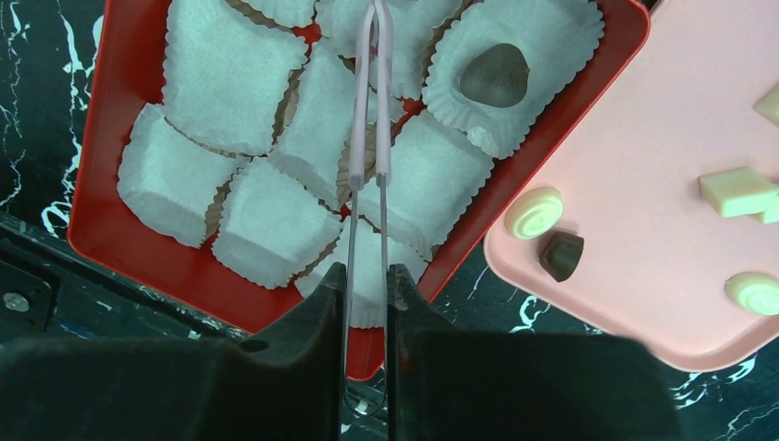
Width-wise, the dark chocolate @ 560,253 comes in at 2 centimeters.
The straight-line distance between the red box @ 176,268 and the pink tray @ 671,129 is 31 centimeters.
Along the camera's viewing axis, the dark chocolate @ 560,253 is 25 centimeters out.
